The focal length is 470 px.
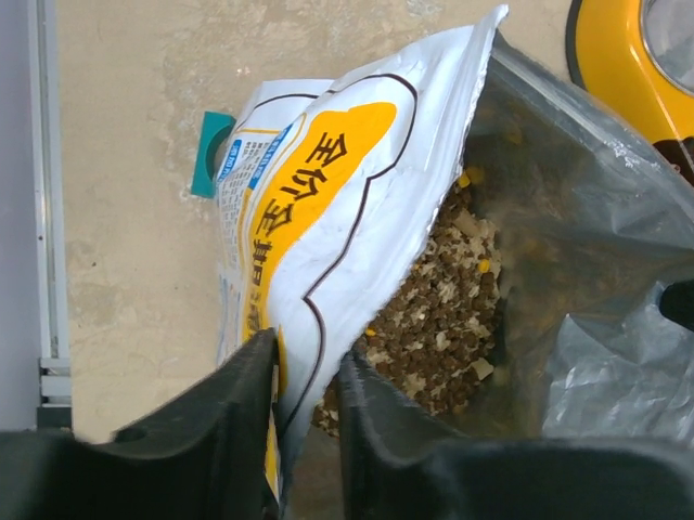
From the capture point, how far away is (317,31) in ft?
1.396

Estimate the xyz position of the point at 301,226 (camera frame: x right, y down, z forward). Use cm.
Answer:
(-1.3, -1.0, 13.8)

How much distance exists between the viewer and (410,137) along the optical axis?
0.129 meters

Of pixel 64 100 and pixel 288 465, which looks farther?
pixel 64 100

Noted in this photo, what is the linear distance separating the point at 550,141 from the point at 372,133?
9.2 centimetres

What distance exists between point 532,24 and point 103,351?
1.654ft

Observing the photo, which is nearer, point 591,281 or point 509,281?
point 591,281

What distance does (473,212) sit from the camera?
0.960 feet

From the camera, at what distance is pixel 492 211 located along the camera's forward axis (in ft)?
0.913

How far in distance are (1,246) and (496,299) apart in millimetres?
456

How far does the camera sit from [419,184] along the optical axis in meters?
0.122

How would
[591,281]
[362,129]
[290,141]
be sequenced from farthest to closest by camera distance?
[591,281], [290,141], [362,129]

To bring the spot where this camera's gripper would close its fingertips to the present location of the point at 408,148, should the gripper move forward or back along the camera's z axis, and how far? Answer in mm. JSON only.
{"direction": "back", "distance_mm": 20}

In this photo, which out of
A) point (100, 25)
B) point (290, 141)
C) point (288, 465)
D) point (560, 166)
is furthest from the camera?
point (100, 25)

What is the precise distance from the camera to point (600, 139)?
15.7cm

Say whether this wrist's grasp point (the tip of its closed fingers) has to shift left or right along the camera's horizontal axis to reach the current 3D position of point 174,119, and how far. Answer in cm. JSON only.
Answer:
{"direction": "left", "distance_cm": 15.0}

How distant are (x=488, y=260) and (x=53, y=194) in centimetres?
41.9

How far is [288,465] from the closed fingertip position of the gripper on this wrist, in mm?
39

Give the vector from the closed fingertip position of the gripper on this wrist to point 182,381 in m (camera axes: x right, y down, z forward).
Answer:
(-0.146, 0.093, 0.297)

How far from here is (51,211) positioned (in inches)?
17.99

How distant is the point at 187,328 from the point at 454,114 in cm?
38.3

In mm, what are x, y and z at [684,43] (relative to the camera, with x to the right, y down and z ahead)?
(286, -183, 404)

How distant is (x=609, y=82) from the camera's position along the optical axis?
39.5 centimetres

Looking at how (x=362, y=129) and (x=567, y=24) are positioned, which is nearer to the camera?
(x=362, y=129)

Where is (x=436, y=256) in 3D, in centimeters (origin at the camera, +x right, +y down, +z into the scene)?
(5.3, -0.2, 27.8)

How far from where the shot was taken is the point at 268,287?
0.139 meters

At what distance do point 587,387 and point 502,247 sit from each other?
10.1 cm
